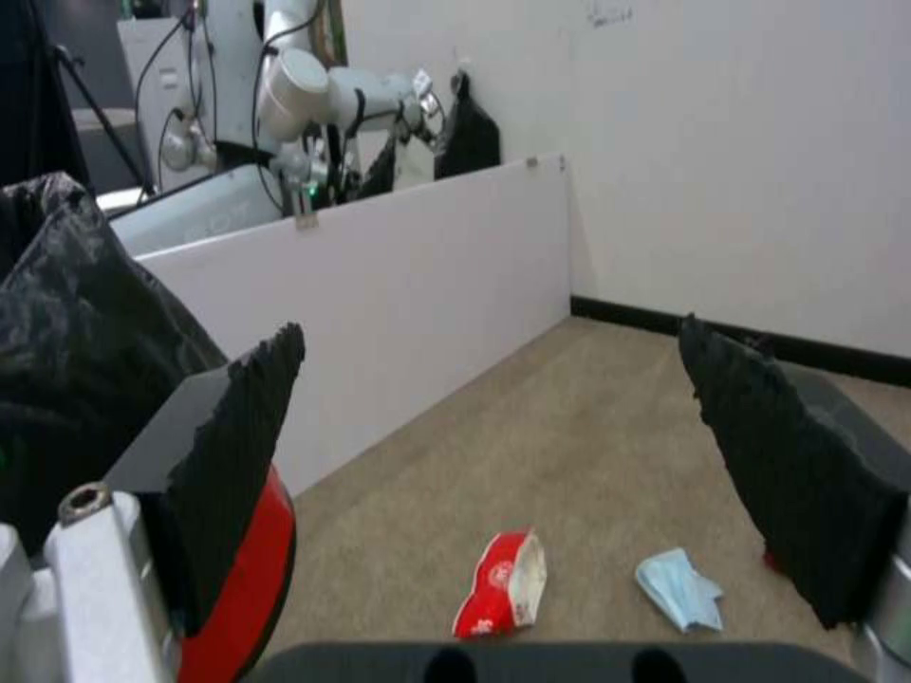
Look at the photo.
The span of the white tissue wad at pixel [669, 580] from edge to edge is 74 millimetres.
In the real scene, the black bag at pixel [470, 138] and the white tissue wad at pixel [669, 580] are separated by 1287 millimetres, point to point.
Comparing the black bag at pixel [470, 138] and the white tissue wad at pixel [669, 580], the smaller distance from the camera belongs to the white tissue wad.
